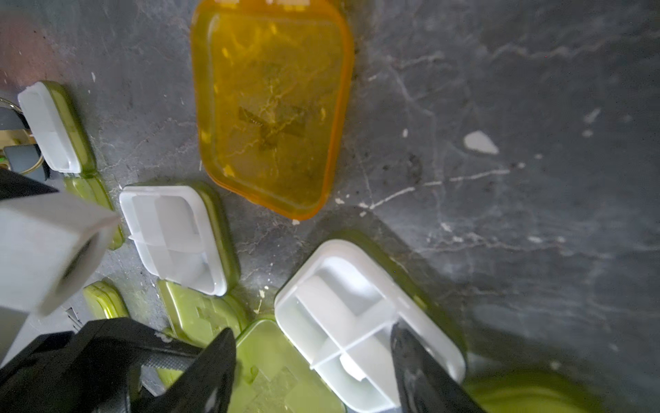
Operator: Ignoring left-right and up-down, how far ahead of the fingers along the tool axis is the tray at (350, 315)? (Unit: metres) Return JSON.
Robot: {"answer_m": 0.011}
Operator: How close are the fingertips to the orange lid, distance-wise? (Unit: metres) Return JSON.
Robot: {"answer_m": 0.089}
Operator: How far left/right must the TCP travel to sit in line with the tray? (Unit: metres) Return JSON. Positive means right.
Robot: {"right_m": 0.014}
